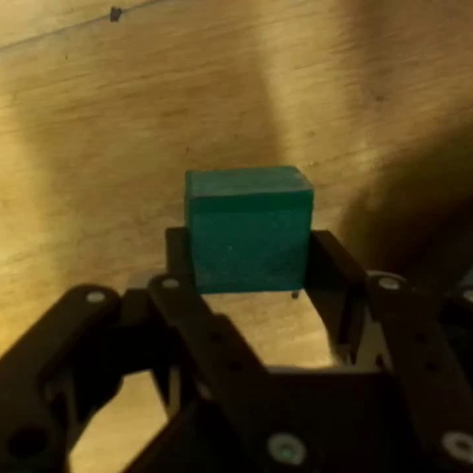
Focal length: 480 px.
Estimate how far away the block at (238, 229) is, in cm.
15.3
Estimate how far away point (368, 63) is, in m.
0.185
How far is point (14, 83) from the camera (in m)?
0.188
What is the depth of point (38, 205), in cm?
20.6
